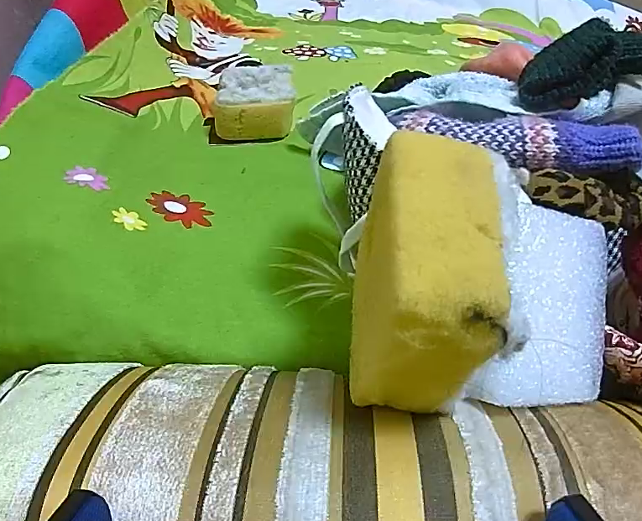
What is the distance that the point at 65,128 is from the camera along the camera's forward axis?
267mm

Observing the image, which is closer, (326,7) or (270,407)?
(270,407)

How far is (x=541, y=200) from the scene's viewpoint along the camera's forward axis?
17.0cm

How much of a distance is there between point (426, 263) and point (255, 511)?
63mm

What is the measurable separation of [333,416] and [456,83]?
18.3cm

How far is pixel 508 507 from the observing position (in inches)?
3.99

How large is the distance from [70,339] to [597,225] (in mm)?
207

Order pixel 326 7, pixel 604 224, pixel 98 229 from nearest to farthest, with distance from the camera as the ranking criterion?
pixel 604 224
pixel 98 229
pixel 326 7

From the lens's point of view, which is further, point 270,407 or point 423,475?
point 270,407

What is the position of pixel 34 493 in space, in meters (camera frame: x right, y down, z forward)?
(-0.072, 0.055, 0.104)

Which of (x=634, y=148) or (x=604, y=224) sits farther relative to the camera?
(x=634, y=148)

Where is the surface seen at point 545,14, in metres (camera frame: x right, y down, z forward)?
(0.300, -0.349, 0.607)

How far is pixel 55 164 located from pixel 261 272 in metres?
0.13

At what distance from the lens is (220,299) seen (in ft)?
0.71

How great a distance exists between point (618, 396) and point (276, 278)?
0.499 feet

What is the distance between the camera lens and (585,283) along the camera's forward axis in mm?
148

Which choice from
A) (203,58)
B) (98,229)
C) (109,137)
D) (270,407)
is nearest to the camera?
(270,407)

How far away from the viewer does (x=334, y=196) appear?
27.9 centimetres

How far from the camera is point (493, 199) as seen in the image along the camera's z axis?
10.3cm

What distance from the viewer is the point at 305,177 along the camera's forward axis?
29.2 cm

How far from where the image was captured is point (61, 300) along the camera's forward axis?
0.665ft

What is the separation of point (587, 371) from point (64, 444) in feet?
0.52

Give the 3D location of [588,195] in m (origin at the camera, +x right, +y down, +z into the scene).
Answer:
(0.093, -0.026, 0.164)
